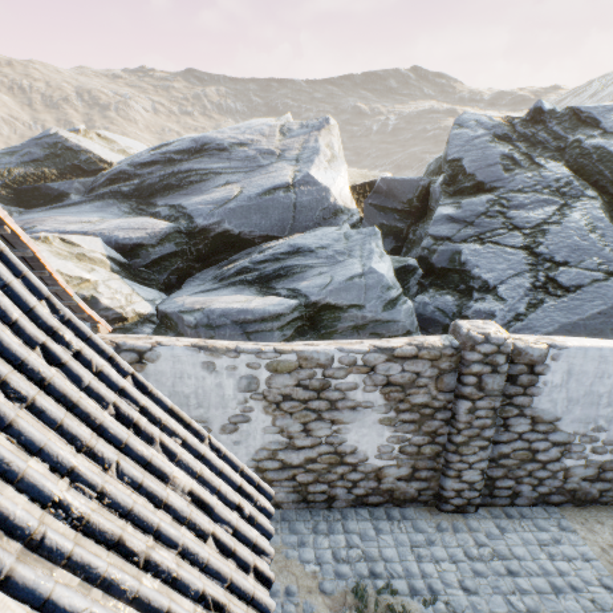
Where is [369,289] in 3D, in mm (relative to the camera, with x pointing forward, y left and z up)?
(10508, -1510, 425)

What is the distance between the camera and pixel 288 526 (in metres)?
6.95

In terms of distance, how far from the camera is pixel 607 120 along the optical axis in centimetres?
1320

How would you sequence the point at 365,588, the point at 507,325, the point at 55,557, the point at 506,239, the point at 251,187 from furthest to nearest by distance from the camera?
the point at 251,187
the point at 506,239
the point at 507,325
the point at 365,588
the point at 55,557

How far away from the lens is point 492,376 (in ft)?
21.3

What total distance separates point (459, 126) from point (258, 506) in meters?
16.8

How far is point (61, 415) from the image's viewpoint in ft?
7.74

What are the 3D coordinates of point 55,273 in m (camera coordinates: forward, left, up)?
(5.01, 3.08, 0.40)

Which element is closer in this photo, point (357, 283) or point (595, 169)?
point (357, 283)

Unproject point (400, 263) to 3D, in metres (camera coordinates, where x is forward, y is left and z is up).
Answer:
(12.86, -2.76, 1.31)

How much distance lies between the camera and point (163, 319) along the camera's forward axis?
11.3 meters

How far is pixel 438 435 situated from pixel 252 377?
3.13 metres

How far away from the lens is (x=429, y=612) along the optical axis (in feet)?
19.1

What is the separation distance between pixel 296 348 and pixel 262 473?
88.9 inches

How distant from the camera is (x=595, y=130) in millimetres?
13305

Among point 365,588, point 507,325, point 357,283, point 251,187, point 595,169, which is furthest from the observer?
point 251,187

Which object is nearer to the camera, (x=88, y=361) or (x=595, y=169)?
(x=88, y=361)

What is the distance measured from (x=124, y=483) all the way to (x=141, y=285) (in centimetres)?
1106

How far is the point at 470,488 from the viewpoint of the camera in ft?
23.7

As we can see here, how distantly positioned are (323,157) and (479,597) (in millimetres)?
14731

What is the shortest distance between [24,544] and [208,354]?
4356mm

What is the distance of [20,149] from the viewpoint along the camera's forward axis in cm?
2095

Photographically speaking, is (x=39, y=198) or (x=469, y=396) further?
(x=39, y=198)
